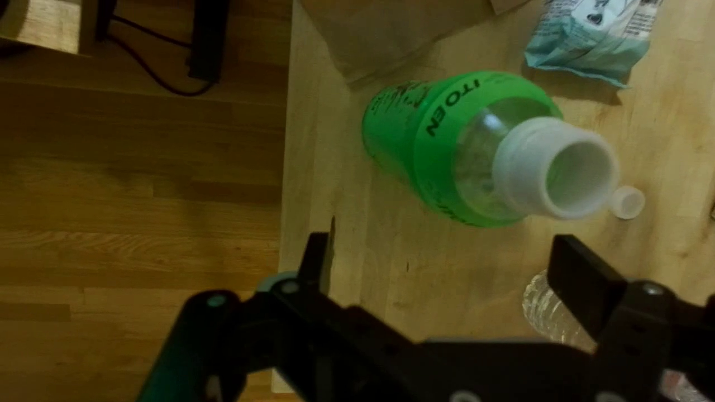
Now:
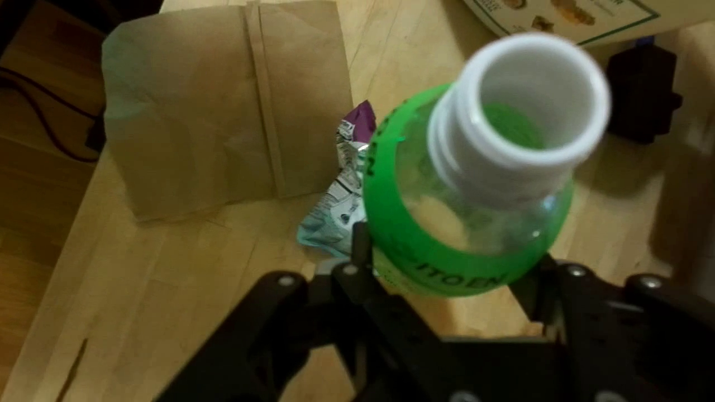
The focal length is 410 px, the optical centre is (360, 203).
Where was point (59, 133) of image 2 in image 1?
[162, 73]
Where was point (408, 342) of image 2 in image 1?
on the gripper
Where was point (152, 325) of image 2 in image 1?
[389, 192]
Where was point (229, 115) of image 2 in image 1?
out of view
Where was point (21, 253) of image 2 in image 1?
[172, 193]
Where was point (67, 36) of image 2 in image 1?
out of view
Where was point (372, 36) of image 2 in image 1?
out of view
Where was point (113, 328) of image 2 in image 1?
[354, 201]
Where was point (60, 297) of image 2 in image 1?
[298, 181]
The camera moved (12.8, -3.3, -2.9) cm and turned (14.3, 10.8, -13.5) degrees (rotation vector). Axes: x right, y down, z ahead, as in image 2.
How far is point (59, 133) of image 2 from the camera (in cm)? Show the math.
Match in image 1: (162, 73)
Lens distortion: small
With the camera's turn undone = (162, 73) rotated by (-14.3, -10.8, 13.5) degrees = (100, 118)
Parallax in x = 100 - 59 = 41 px
Pixels from centre = 100 - 360 = -260 px
Depth = (focal length * move right - pixels from centre * move ahead) / parallax = (410 * 12.8 - (-260) * (-2.9)) / 41 = (5248 - 754) / 41 = 4494 / 41 = 109.6 cm
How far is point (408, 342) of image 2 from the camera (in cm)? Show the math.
Match in image 1: it moves with the camera, so can't triangulate
Estimated depth ≈ 8.6 cm
